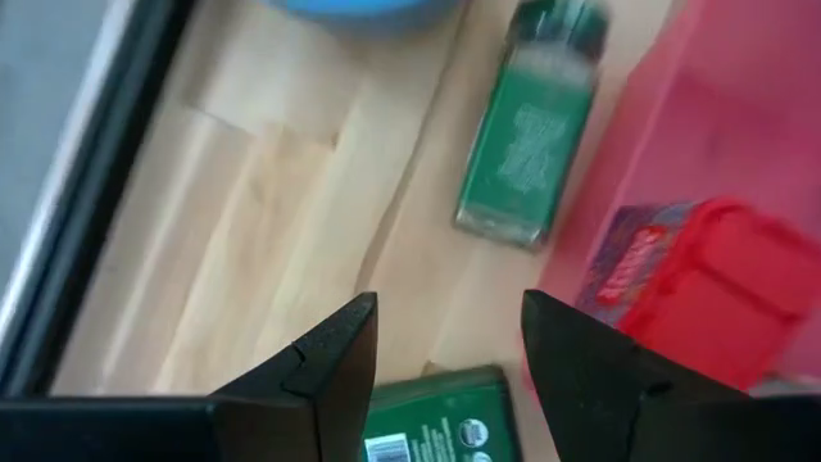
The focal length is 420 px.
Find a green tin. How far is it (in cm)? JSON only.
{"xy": [436, 413], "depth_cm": 19.1}
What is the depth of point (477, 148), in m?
0.176
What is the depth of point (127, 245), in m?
0.224
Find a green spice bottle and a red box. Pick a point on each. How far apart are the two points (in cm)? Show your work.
Green spice bottle: pixel (529, 141), depth ~ 17.2 cm
Red box: pixel (712, 277), depth ~ 13.2 cm
Difference in the image plane ~ 7.1 cm
Depth difference = 17.2 - 13.2 = 4.0 cm
Straight-line distance = sqrt(difference in the image plane**2 + depth difference**2) = sqrt(7.1**2 + 4.0**2) = 8.1 cm
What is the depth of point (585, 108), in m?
0.171
